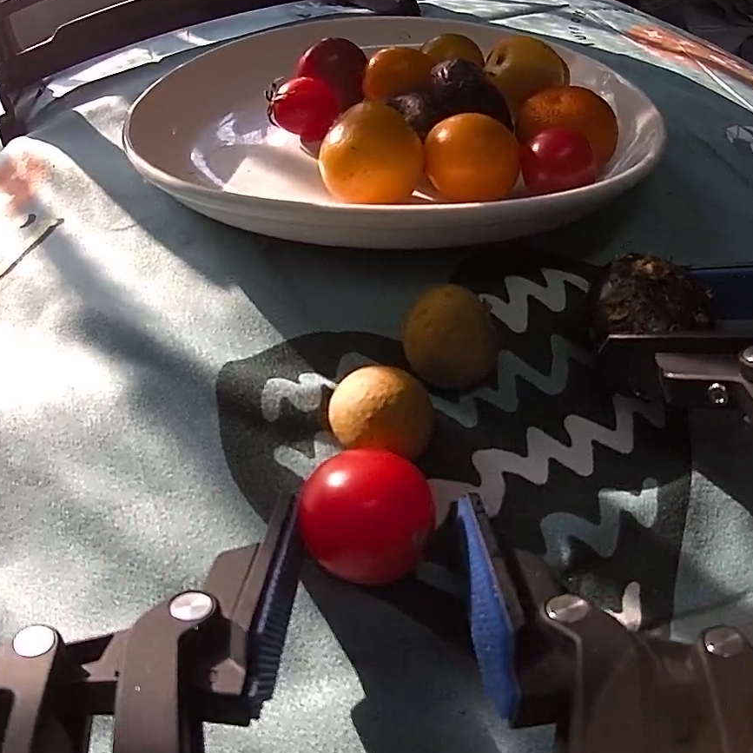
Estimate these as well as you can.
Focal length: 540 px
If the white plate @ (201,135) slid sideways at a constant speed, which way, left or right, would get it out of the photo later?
Right.

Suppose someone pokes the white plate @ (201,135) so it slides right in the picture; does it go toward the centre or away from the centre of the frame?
Toward the centre.

